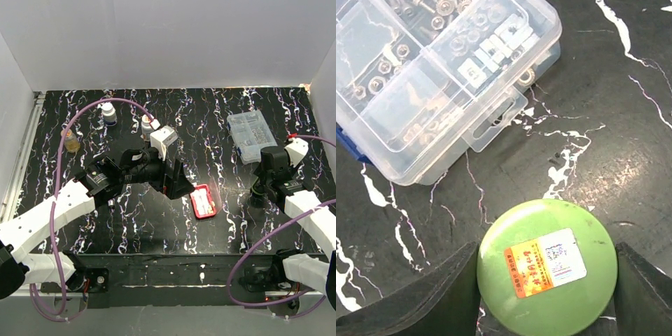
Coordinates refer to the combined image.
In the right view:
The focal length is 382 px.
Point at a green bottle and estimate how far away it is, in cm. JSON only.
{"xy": [531, 238], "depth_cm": 13.4}
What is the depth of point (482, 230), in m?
0.249
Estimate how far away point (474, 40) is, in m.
0.220
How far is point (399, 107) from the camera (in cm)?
22.0
